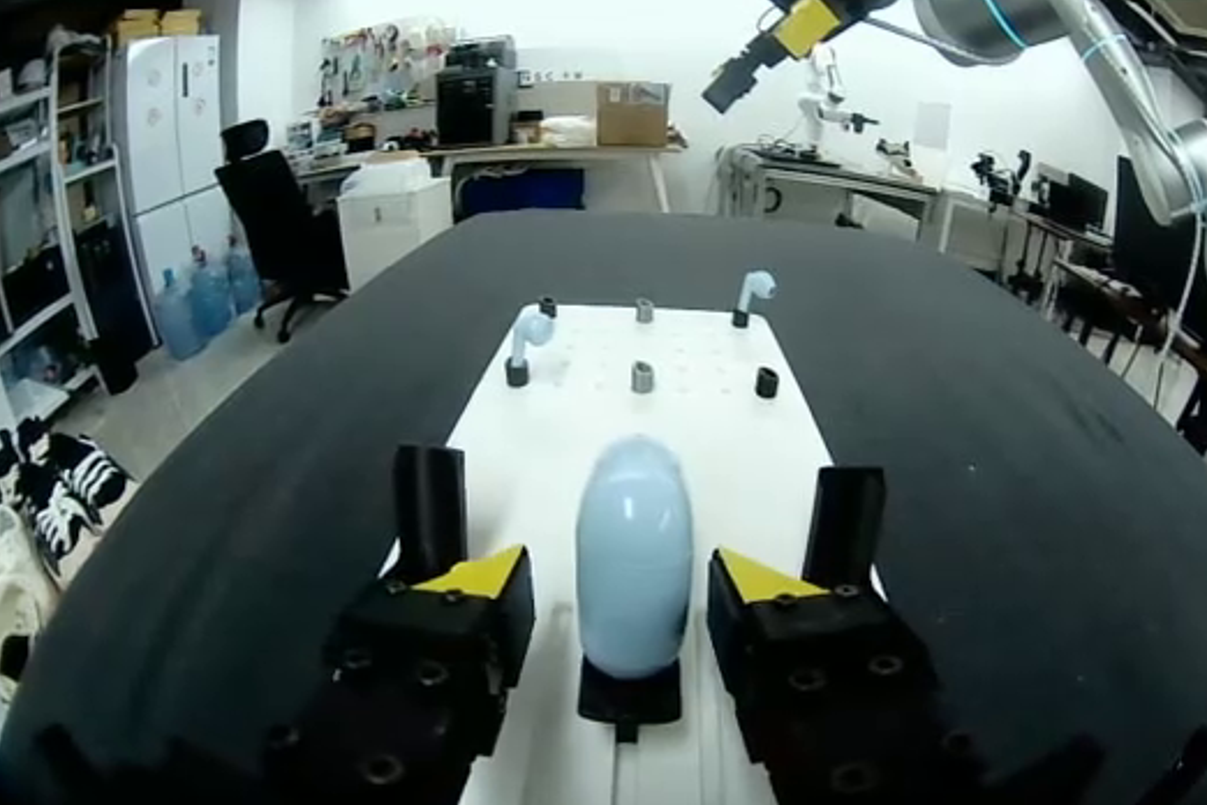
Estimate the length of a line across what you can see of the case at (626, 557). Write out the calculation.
Physical size: about 2.2 cm
Edges: (576, 557), (692, 557)
Size in the image = 692 - 576 = 116 px
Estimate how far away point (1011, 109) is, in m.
2.353
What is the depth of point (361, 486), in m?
0.176
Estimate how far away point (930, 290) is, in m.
0.433
